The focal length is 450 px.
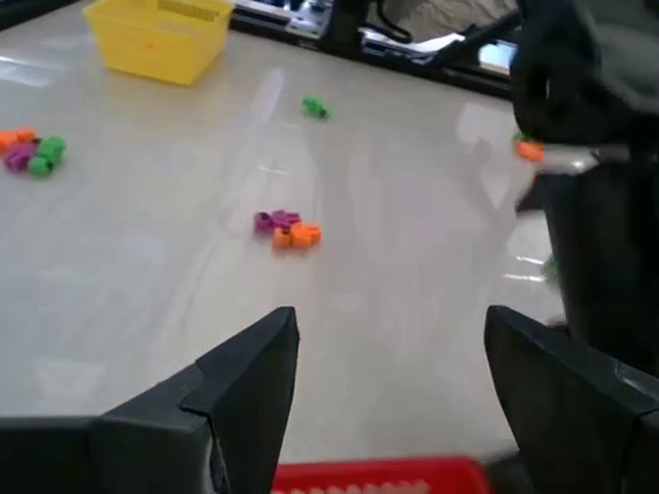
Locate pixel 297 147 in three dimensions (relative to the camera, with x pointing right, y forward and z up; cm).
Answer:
(-3.2, 45.7, 10.1)

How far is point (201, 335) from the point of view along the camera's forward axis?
0.269m

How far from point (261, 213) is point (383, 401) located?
16.8 centimetres

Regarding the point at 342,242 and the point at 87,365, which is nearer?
the point at 87,365

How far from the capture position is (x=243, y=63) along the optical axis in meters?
0.589

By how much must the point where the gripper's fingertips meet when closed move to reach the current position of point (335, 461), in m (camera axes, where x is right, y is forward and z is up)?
(-0.012, 0.116, -0.089)

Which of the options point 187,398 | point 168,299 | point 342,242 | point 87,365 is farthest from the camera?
point 342,242

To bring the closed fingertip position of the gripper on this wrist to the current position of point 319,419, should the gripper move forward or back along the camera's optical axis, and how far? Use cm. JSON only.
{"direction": "forward", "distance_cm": 13.5}

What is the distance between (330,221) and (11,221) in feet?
0.739

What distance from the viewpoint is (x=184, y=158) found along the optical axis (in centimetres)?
40.0

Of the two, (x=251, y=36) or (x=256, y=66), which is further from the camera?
(x=251, y=36)

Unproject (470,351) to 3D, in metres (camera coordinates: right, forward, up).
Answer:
(0.097, 0.302, -0.073)

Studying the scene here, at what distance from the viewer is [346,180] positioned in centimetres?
43.0

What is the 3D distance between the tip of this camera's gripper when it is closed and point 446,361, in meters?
0.202

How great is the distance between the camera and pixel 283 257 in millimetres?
333

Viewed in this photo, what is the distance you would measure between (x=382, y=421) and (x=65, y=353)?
0.581 ft

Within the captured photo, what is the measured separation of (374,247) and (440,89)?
0.419 metres

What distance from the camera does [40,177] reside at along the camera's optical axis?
34.4 centimetres

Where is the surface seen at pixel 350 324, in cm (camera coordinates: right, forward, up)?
(1.5, 29.9, -5.2)

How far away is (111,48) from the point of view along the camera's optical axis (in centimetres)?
47.8

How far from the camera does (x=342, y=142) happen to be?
19.14 inches

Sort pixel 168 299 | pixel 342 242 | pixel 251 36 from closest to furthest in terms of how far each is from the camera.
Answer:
pixel 168 299 < pixel 342 242 < pixel 251 36

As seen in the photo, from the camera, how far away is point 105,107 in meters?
0.436

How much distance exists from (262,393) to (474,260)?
33.2 centimetres

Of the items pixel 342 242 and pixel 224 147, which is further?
pixel 224 147

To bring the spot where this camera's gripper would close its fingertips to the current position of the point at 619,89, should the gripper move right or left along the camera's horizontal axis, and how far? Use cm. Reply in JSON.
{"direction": "right", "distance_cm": 9.3}

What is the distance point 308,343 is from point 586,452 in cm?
22.3
